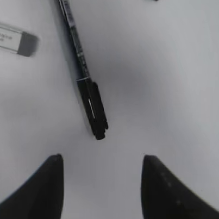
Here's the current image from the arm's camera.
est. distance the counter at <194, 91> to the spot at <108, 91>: 73 millimeters
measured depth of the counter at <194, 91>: 225 millimeters
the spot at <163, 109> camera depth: 222 millimeters
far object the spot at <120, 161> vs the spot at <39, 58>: the spot at <120, 161>
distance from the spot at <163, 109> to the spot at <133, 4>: 86 millimeters
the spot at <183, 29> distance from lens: 208 millimeters
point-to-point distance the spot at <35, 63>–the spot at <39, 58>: 4 millimeters
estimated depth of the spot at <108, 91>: 206 millimeters
